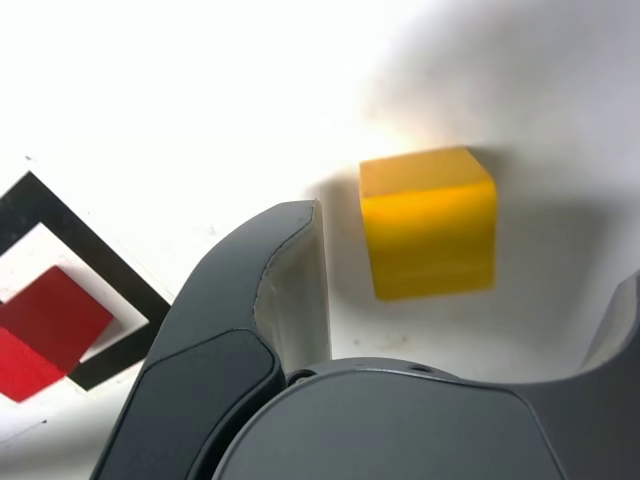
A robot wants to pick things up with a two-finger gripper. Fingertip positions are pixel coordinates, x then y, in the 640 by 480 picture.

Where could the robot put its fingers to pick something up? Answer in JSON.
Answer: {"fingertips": [[337, 220], [503, 197]]}

